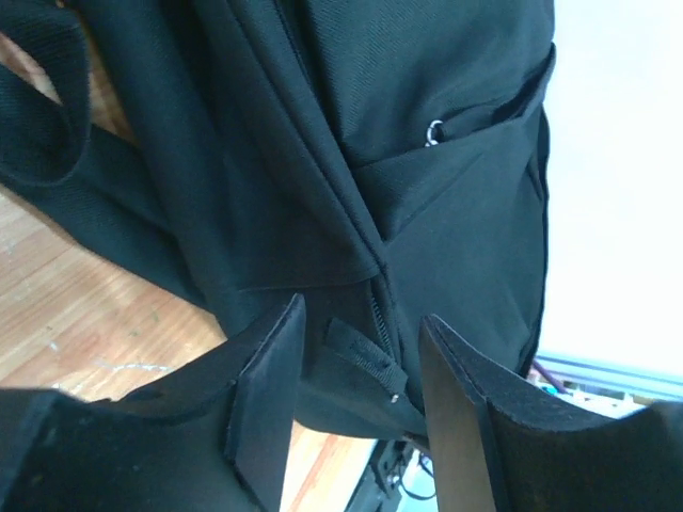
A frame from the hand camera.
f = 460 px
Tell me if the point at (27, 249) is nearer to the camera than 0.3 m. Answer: yep
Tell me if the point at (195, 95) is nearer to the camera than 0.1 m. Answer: nope
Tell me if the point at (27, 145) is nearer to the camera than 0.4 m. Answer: yep
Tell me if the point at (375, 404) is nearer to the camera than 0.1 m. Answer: nope
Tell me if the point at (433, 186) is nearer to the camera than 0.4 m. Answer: yep
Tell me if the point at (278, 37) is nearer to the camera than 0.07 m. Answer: nope
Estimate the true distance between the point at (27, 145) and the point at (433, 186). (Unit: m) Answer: 0.150 m
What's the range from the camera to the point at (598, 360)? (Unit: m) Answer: 0.751 m
